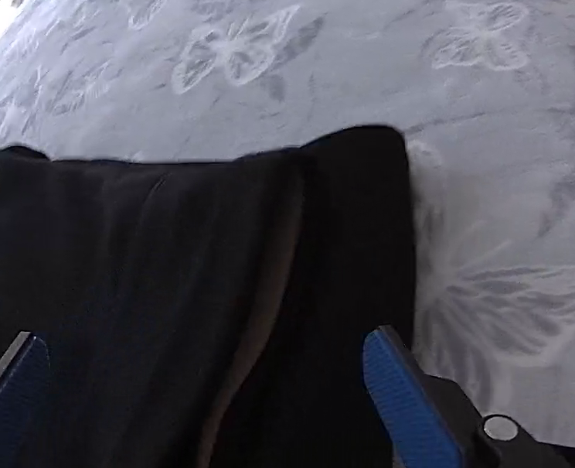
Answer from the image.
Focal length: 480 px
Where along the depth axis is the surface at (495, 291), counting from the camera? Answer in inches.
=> 6.9 inches
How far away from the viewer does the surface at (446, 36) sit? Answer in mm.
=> 253 millimeters
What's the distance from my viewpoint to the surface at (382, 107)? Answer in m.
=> 0.248 meters
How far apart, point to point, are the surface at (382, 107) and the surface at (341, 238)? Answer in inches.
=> 4.1 inches
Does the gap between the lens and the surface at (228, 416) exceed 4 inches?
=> Yep
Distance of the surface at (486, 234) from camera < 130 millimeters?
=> Nope
